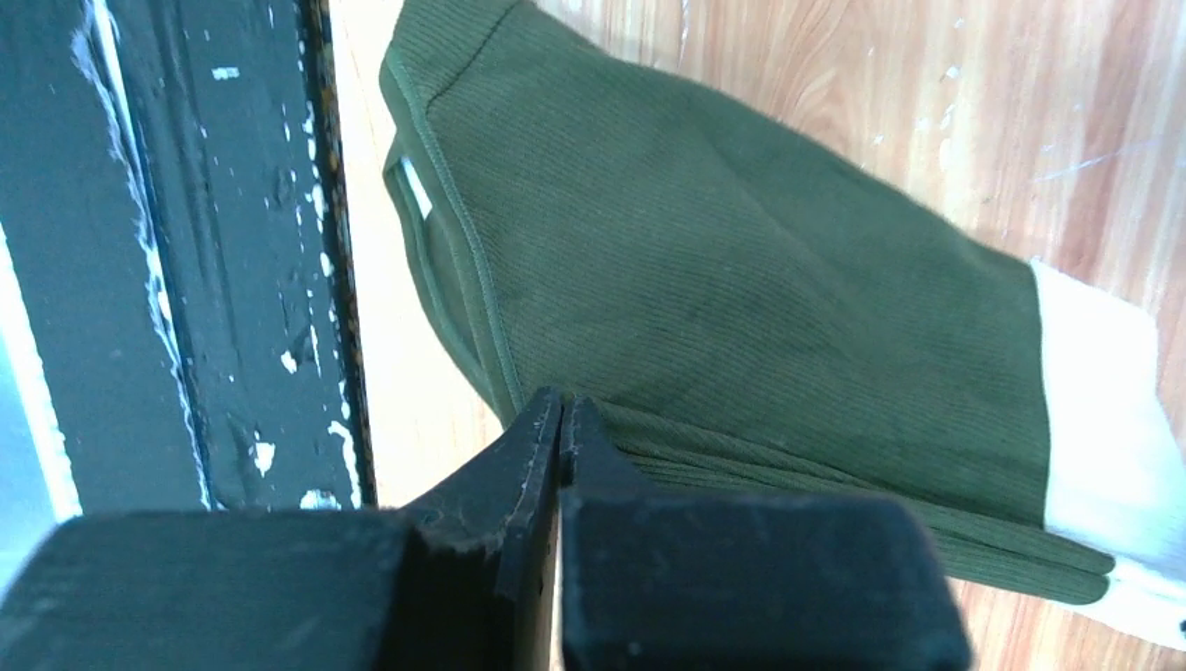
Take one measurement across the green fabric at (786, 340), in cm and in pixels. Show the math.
Actual span ~ 27.9 cm
Endpoints: (392, 153), (1048, 464)
Apparent span = sqrt((1048 - 392)**2 + (464 - 153)**2) = 726 px
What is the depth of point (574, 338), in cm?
20.6
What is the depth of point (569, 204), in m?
0.203
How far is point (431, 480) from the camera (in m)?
0.245
